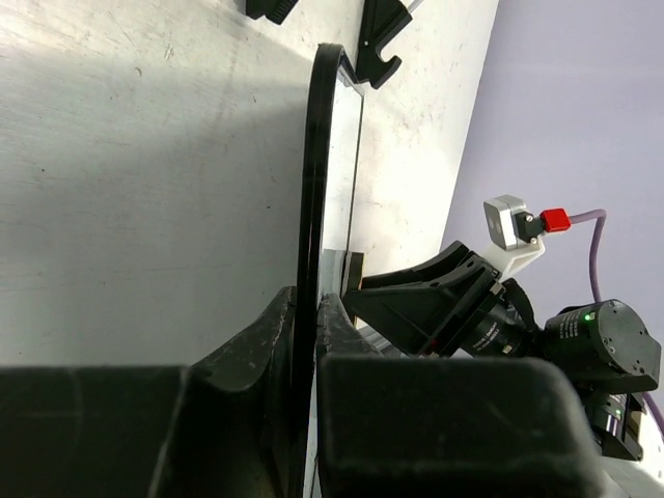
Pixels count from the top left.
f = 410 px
Q1. What distance is the spot at (x=194, y=135) from the camera at (mm)? Tell me briefly.
A1. In this image, the depth of the spot at (x=194, y=135) is roughly 221 millimetres.

Q2. camera distance: the spot at (x=609, y=272) less than the spot at (x=406, y=139)?
A2. No.

Q3. If I'm looking through this camera, how far away is the spot at (x=386, y=266) (mm)? Tell me briefly.
A3. The distance from the camera to the spot at (x=386, y=266) is 540 millimetres.

Q4. Estimate how far from the lens the spot at (x=278, y=390) is. (in mm) Tell me briefly.
A4. Relative to the camera, the spot at (x=278, y=390) sits at a depth of 80 millimetres.

Q5. Please report the distance between the lens and the spot at (x=646, y=169). (in mm) Tell me briefly.
A5. The distance from the camera to the spot at (x=646, y=169) is 661 millimetres.

